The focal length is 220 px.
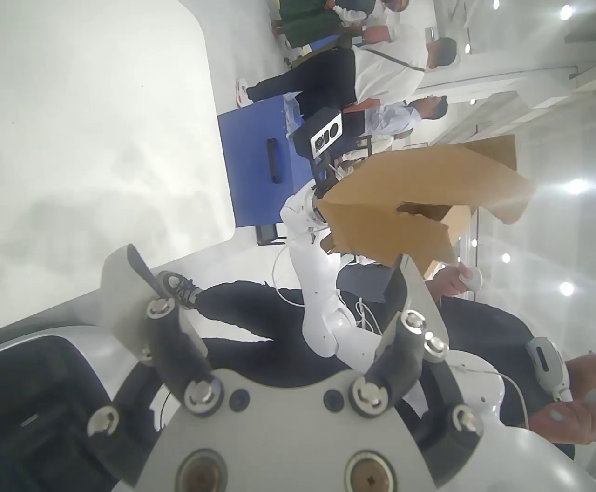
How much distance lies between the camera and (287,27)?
2653 mm

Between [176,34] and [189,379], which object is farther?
[176,34]

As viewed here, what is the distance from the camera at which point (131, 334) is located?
74mm

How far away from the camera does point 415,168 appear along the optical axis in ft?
0.531

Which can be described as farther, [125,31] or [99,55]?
[125,31]

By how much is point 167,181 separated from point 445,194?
19.02 inches

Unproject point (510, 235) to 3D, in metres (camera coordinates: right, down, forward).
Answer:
(4.756, -0.219, 4.518)

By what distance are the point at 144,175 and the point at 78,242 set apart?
0.165m

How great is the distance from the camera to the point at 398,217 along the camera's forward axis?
0.146 meters

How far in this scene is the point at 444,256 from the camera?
0.144 metres

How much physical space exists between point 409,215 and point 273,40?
3.706 m

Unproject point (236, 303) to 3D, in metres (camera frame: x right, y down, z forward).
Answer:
(-0.214, 0.231, 0.899)

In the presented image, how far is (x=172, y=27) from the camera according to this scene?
465 millimetres

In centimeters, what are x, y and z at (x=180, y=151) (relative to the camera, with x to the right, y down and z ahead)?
(-24.3, -21.1, 48.8)

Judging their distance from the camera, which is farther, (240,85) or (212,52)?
(240,85)

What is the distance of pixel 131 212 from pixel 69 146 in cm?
12.4

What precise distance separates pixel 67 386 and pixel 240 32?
281.4 centimetres

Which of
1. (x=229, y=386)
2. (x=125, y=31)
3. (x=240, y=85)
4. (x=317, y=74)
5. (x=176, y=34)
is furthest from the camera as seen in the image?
(x=240, y=85)

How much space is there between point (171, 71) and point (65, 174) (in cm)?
33.8

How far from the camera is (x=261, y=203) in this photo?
2.544 ft

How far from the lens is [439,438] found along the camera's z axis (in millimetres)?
60

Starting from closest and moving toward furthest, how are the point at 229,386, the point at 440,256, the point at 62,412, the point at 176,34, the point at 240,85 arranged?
the point at 229,386 → the point at 440,256 → the point at 176,34 → the point at 62,412 → the point at 240,85

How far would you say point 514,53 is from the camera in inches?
140.70
